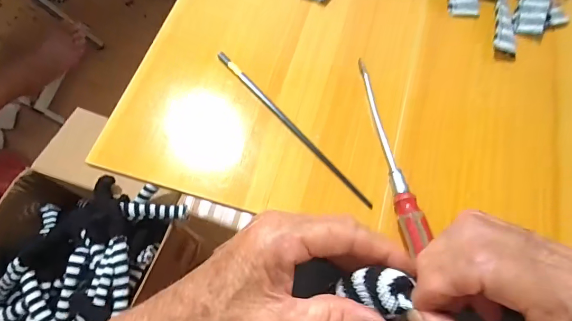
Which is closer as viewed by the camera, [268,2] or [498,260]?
[498,260]

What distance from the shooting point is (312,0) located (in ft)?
1.45

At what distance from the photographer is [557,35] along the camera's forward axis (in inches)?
16.54

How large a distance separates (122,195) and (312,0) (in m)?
0.43

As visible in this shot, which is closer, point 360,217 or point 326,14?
point 360,217

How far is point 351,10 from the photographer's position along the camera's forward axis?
1.417 ft

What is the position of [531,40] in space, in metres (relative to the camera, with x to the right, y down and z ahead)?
(0.289, -0.141, 0.420)

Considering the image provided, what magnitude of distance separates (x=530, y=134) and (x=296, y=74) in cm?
25.3

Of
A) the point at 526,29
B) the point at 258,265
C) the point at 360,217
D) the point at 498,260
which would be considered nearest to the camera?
the point at 498,260

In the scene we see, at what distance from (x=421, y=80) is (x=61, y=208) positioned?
69.6cm

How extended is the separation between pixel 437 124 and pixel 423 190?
7.7 centimetres

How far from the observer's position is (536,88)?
39.6 centimetres

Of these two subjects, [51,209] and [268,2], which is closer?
[268,2]

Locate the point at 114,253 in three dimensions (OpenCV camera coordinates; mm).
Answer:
(-264, 143, 549)

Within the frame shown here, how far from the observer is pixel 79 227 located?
1.876 ft

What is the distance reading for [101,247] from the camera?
22.43 inches

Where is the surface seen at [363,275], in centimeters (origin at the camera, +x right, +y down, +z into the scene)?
(4.1, 6.0, 18.7)

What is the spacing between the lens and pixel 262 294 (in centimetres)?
17.7

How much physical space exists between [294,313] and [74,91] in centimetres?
108.8

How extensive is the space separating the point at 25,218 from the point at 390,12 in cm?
70.5

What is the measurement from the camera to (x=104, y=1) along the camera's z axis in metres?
1.17

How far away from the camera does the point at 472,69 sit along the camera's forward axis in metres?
0.40

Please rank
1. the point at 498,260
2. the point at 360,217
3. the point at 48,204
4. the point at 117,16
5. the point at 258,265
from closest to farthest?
the point at 498,260, the point at 258,265, the point at 360,217, the point at 48,204, the point at 117,16
